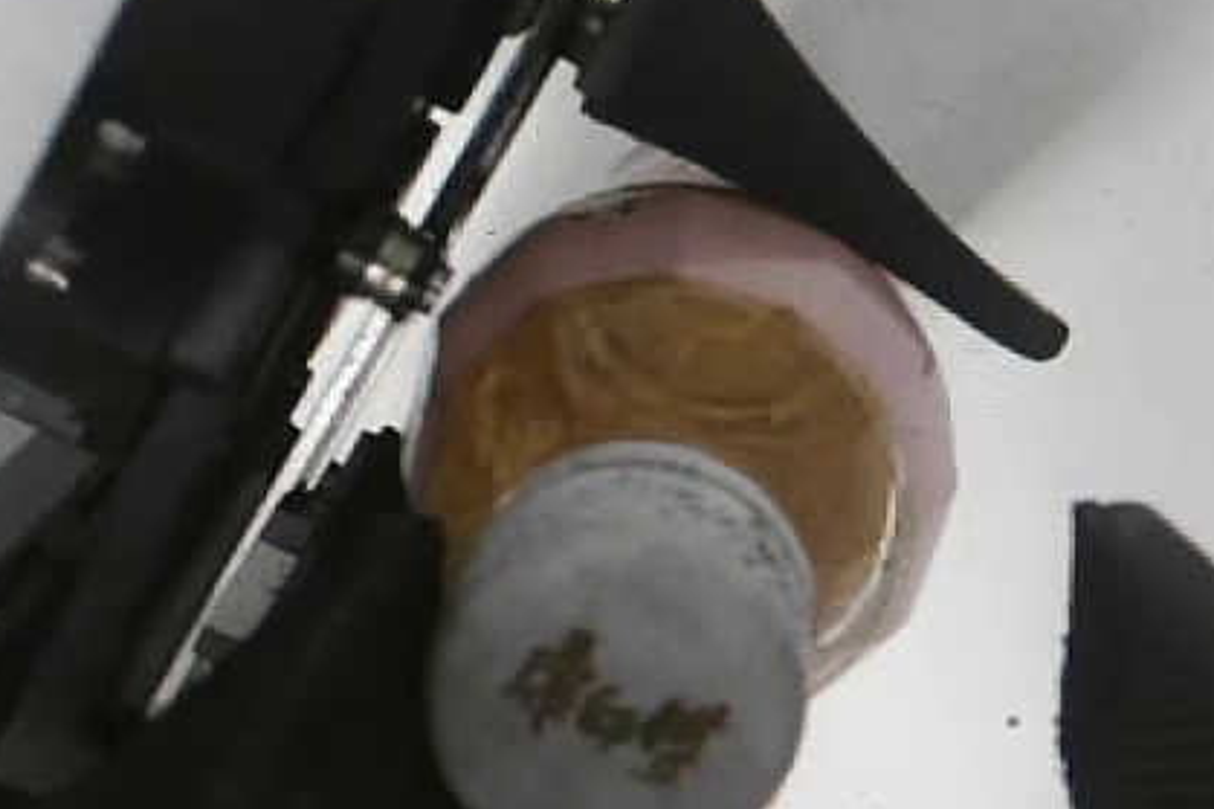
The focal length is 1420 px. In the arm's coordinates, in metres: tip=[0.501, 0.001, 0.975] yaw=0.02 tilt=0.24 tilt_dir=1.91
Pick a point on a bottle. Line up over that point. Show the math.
Bottle: at (685, 474)
Going straight down, the gripper lands at: (764, 619)
Offset right in the picture ~ -0.006 m
Offset up in the picture ~ 0.015 m
Picture right, in the arm's axes = (cos(yaw), sin(yaw)) = (cos(0.02), sin(0.02)) = (1.000, 0.020)
Picture up, in the arm's axes = (-sin(yaw), cos(yaw)) = (-0.020, 1.000)
Move = offset right * picture right + offset up * picture up = -0.006 * (1.000, 0.020) + 0.015 * (-0.020, 1.000) = (-0.006, 0.015) m
Goal = tip + move = (0.501, 0.001) + (-0.006, 0.015) = (0.495, 0.016) m
Length of the move = sqrt((-0.006)**2 + 0.015**2) = 0.016 m
Lined up before the move (within 0.02 m)? 0.016 < 0.02, so yes
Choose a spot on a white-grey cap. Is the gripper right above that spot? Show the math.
White-grey cap: at (618, 685)
Going straight down, the gripper lands at: (764, 619)
Offset right in the picture ~ -0.010 m
Offset up in the picture ~ 0.002 m
Picture right, in the arm's axes = (cos(yaw), sin(yaw)) = (cos(0.02), sin(0.02)) = (1.000, 0.020)
Picture up, in the arm's axes = (-sin(yaw), cos(yaw)) = (-0.020, 1.000)
Move = offset right * picture right + offset up * picture up = -0.010 * (1.000, 0.020) + 0.002 * (-0.020, 1.000) = (-0.010, 0.002) m
Goal = tip + move = (0.501, 0.001) + (-0.010, 0.002) = (0.491, 0.003) m
Length of the move = sqrt((-0.010)**2 + 0.002**2) = 0.010 m
Lined up (within 0.02 m)? 0.010 < 0.02, so yes
